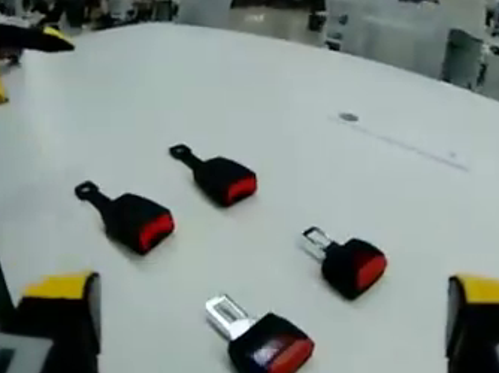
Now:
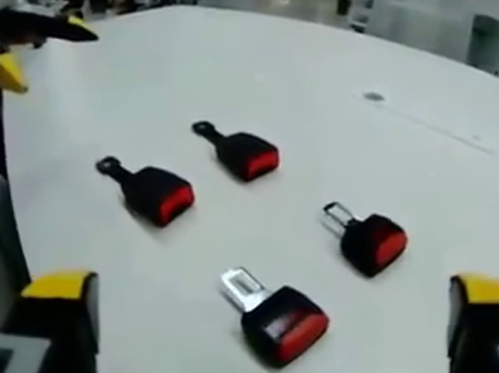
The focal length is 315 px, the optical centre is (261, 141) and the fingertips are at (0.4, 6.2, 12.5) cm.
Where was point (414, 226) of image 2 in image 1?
[392, 247]
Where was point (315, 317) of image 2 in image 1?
[301, 342]
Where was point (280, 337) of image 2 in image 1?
[267, 363]
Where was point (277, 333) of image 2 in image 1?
[264, 359]
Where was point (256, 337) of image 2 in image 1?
[243, 364]
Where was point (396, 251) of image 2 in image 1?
[376, 274]
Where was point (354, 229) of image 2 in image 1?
[334, 253]
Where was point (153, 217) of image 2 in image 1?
[133, 245]
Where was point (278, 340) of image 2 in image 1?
[266, 366]
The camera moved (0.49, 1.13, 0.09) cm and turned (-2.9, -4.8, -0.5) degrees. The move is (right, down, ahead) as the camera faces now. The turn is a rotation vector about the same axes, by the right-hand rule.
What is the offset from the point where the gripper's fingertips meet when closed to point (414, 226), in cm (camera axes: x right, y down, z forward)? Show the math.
In image 1: (392, 247)
Lens distortion: too large to triangulate
Depth ≈ 29.3 cm
Right of the camera ≈ 16.0 cm
Down from the camera ≈ 8.8 cm
Offset = (right, down, depth) - fingertips = (16.0, 8.8, 29.3) - (0.4, 6.2, 12.5) = (15.6, 2.6, 16.8) cm
Would the fingertips close on that exact spot? no
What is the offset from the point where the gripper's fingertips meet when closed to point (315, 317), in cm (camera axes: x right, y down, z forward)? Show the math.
In image 1: (301, 342)
Lens distortion: too large to triangulate
Depth ≈ 18.8 cm
Right of the camera ≈ 3.7 cm
Down from the camera ≈ 11.9 cm
Offset = (right, down, depth) - fingertips = (3.7, 11.9, 18.8) - (0.4, 6.2, 12.5) = (3.3, 5.7, 6.3) cm
Would the fingertips close on that exact spot? no
